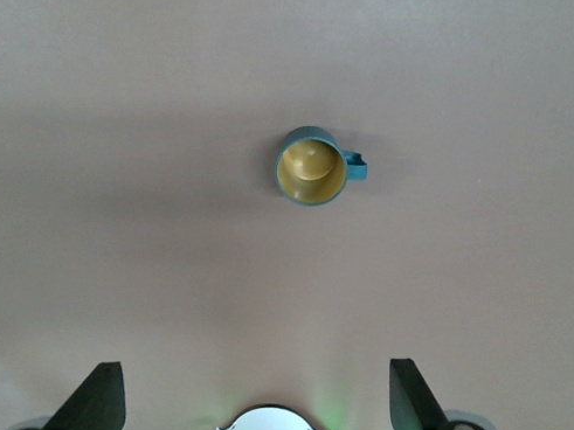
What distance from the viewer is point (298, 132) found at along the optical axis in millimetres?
573

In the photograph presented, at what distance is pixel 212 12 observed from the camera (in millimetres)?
545

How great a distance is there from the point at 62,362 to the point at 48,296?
4.86 inches

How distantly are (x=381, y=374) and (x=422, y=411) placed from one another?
0.644 metres

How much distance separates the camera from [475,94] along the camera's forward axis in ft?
1.854

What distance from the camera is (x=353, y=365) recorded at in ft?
2.343

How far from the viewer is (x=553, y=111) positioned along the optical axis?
56.9cm

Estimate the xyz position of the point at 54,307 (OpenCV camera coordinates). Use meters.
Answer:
(-0.361, 0.144, 0.702)

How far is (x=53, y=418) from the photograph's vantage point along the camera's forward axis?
119 mm

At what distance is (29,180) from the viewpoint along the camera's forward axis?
24.80 inches

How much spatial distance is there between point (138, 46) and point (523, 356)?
2.333ft

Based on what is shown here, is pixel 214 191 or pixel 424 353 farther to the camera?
pixel 424 353

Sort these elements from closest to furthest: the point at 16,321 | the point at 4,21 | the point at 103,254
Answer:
the point at 4,21
the point at 103,254
the point at 16,321

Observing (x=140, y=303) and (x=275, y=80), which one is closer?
(x=275, y=80)

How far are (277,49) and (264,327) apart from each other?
404 millimetres

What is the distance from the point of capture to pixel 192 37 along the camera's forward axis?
55.6 cm

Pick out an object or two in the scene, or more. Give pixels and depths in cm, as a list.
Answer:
- cup (313, 167): 59.8 cm

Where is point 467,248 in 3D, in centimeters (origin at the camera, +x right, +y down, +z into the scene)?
(25.4, 4.7, 63.8)
